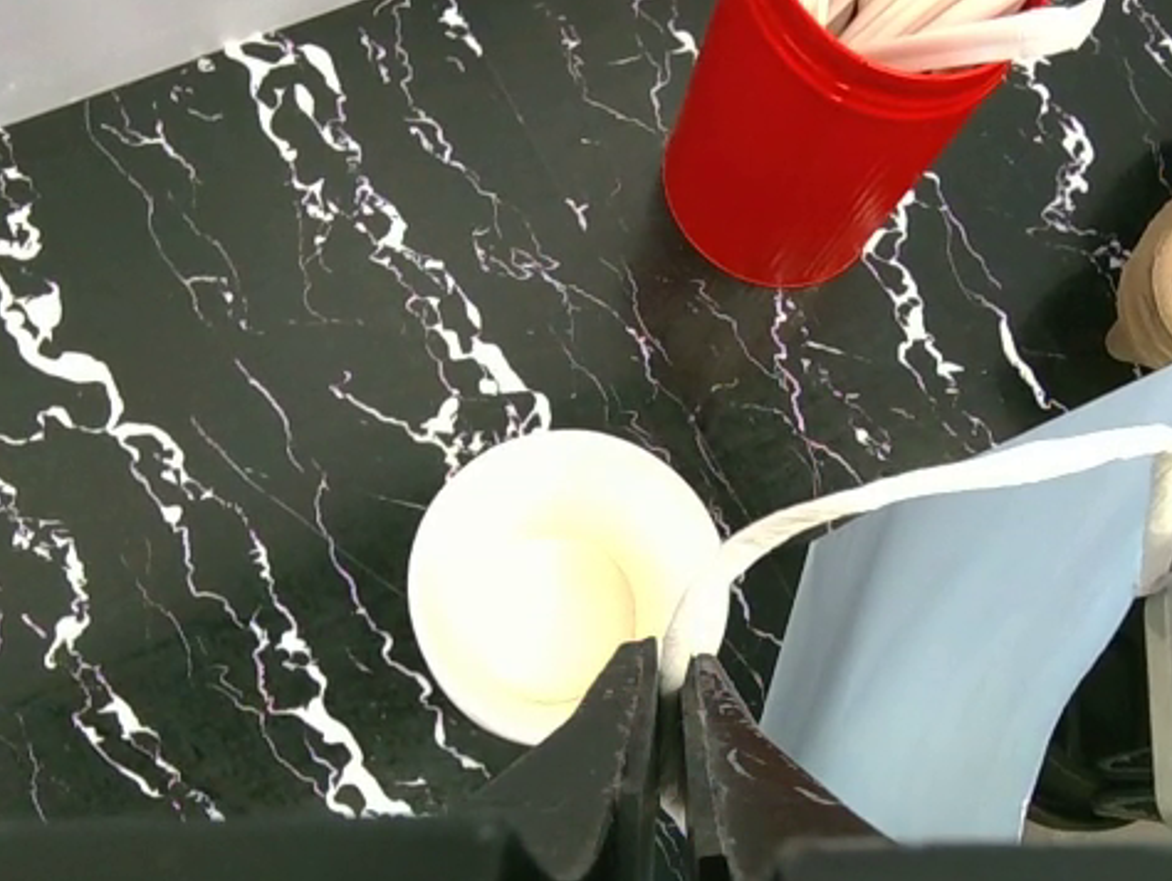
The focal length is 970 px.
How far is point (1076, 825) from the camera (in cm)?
29.0
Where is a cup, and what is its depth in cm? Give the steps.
Pixel: (797, 144)
Edges: (692, 79), (908, 190)
Size in pixels = √((908 − 692)² + (190 − 79)²) = 243 px
Actual size ≈ 9.5 cm
Depth = focal length × actual size / size in pixels = 970 × 9.5 / 243 = 37.9 cm
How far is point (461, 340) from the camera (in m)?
0.415
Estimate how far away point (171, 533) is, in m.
0.378
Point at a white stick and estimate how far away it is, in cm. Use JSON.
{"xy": [1034, 33], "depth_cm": 27.7}
